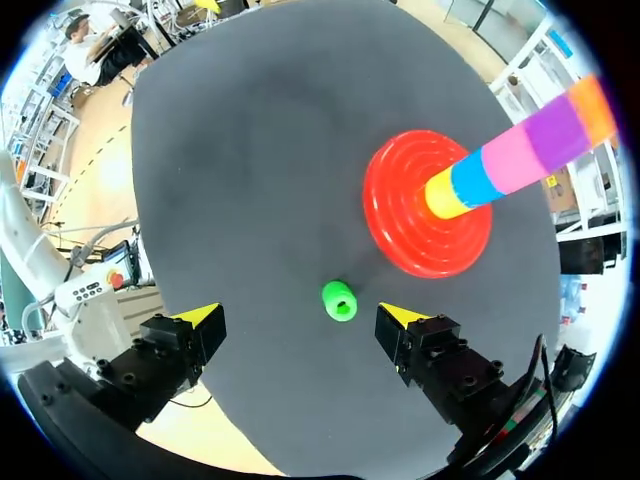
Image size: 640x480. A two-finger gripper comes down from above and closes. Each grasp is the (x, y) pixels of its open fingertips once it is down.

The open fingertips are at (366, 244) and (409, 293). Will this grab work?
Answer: No

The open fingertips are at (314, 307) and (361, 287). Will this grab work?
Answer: Yes

